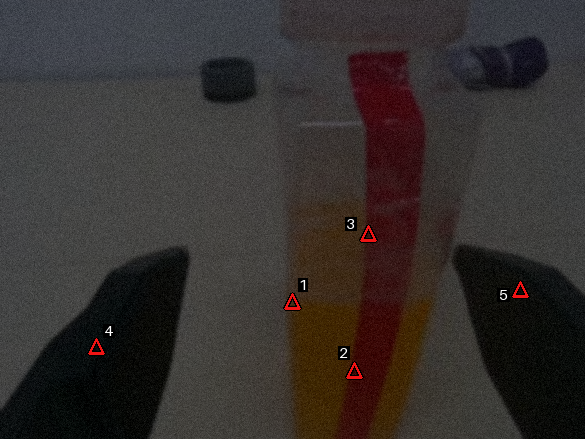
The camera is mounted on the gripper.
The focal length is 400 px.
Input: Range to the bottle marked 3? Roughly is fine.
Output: 102 mm
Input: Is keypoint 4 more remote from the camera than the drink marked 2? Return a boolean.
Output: false
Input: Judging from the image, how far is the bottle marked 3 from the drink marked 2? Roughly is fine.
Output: 49 mm
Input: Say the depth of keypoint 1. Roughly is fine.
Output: 114 mm
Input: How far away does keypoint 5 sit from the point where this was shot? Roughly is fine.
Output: 77 mm
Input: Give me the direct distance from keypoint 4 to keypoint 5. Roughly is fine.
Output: 75 mm
